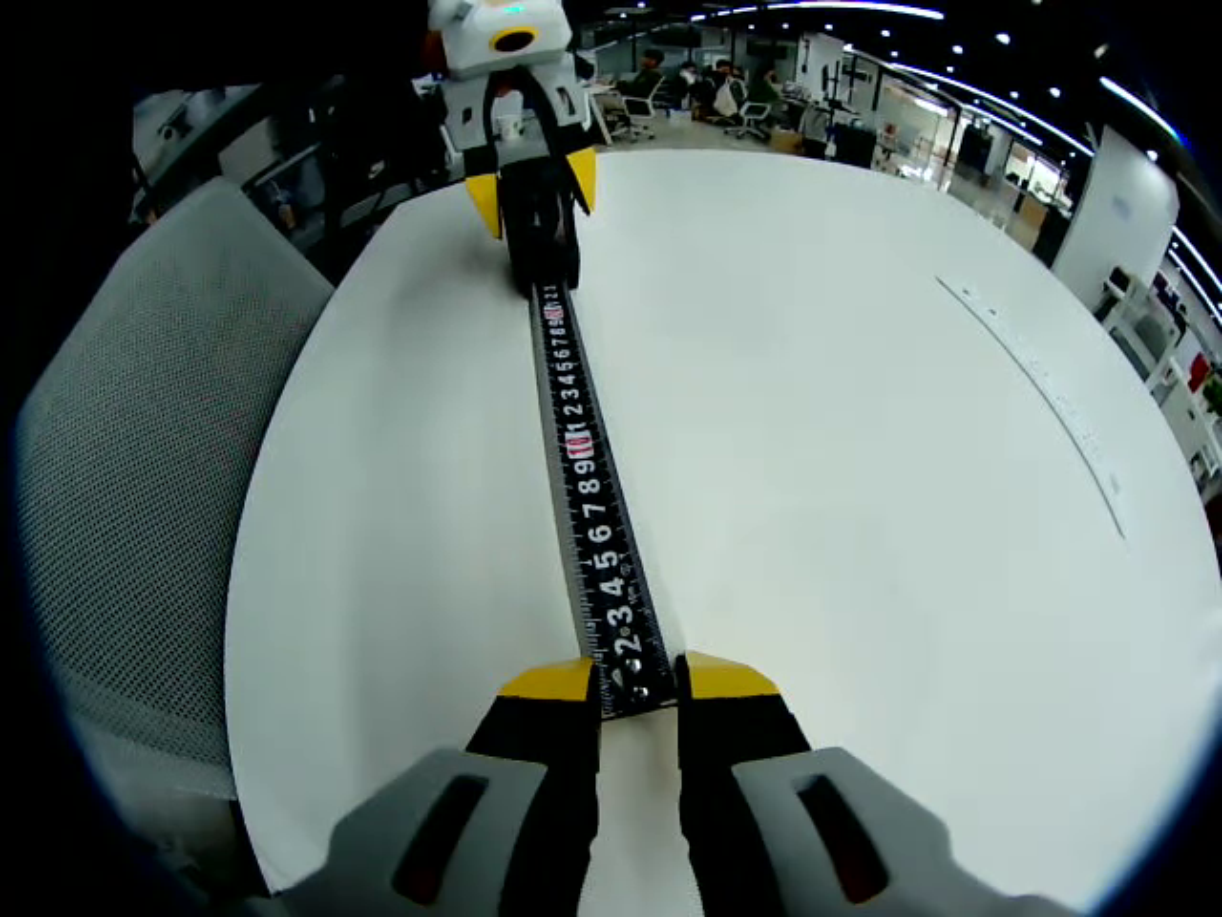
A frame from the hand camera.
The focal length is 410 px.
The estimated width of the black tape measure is 2.5 cm.
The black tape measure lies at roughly 12.8 cm from the camera.
